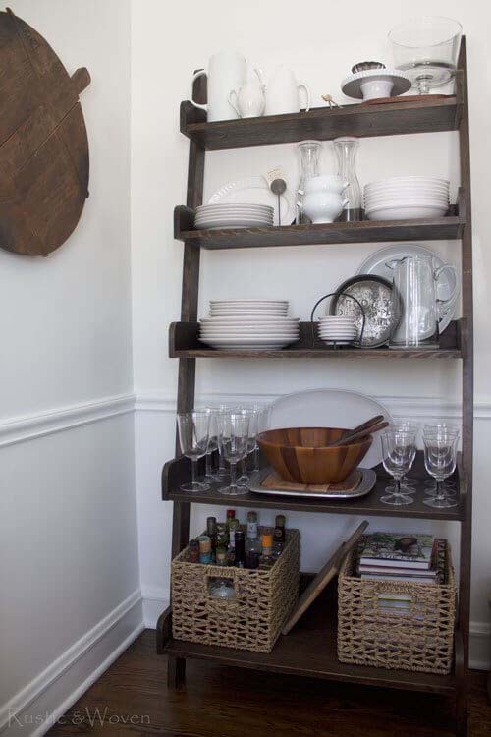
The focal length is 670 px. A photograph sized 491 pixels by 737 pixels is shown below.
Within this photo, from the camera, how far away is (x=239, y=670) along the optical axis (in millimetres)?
2115

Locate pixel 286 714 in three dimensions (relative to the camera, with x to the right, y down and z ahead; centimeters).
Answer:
(12, 98, 188)

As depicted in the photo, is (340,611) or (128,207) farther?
(128,207)

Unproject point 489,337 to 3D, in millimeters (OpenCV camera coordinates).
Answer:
(735, -93, 2004)

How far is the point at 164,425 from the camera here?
2.33 metres

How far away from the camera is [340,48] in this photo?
81.9 inches

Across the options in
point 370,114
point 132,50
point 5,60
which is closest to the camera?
point 5,60

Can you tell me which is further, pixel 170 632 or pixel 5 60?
pixel 170 632

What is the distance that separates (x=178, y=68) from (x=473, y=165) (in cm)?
102

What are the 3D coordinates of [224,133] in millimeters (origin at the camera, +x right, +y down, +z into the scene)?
(-64, -715, 2021)

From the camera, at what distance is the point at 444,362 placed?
205 centimetres

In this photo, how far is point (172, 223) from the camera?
2277mm

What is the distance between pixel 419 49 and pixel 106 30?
973 mm

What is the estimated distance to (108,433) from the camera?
2160 millimetres

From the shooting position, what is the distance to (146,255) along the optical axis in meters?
2.31

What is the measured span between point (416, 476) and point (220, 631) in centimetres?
74

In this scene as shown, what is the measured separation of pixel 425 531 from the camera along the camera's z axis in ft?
6.93

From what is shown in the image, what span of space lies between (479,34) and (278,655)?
1886mm

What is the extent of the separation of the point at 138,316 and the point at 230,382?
0.40 meters

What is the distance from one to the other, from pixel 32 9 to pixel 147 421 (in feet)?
4.24

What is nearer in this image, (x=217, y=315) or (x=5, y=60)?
(x=5, y=60)

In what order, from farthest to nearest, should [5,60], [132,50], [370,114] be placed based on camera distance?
1. [132,50]
2. [370,114]
3. [5,60]

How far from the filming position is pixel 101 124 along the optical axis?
2.10 metres
